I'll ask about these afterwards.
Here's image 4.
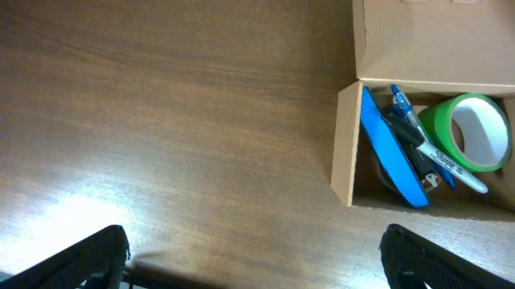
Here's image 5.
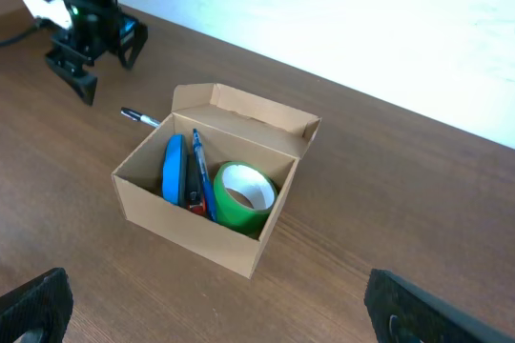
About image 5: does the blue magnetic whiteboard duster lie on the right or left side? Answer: left
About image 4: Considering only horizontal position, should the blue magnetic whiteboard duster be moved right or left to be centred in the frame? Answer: left
